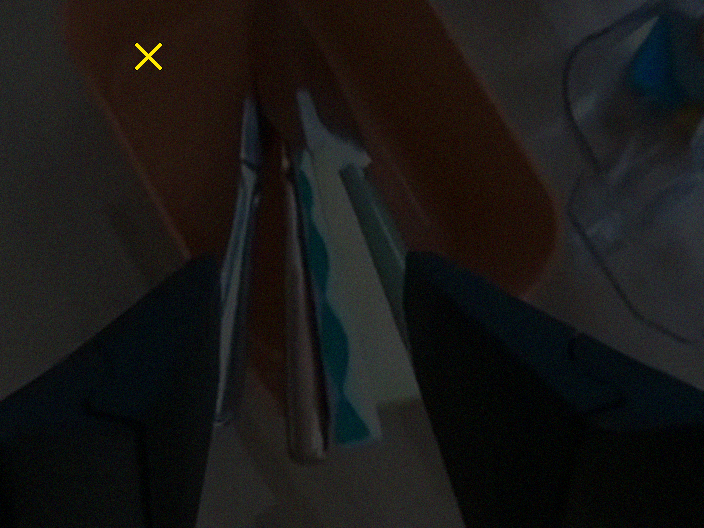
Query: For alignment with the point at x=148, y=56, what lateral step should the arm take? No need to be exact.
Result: The left/right gap between the gripper fingers and the point at x=148, y=56 measures 67 mm to the left.
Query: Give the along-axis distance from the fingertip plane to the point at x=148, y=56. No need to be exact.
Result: The forward offset of the point at x=148, y=56 from the gripper's fingertips along the tool axis is 232 mm.
